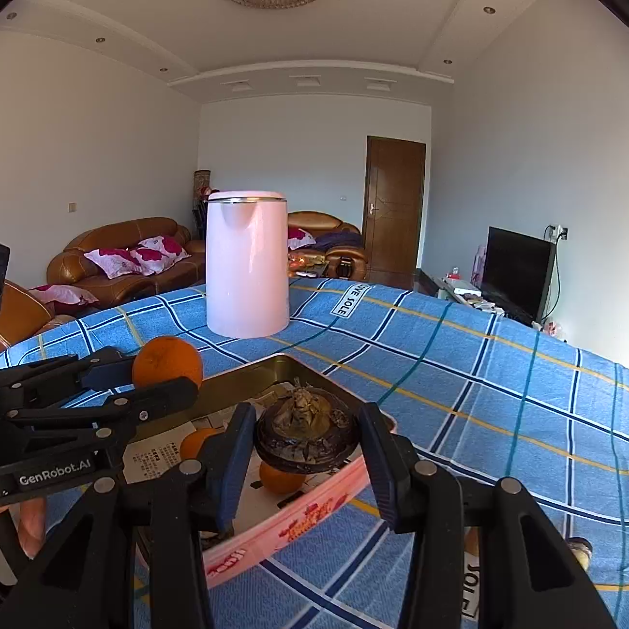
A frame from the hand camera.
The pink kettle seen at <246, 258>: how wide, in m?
Something like 0.123 m.
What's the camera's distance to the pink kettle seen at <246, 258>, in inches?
Roughly 15.8 in.
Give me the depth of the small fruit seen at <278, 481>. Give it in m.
The camera is 0.188 m from the small fruit seen at <278, 481>.
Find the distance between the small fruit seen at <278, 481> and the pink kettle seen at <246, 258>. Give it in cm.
approx 30.3 cm
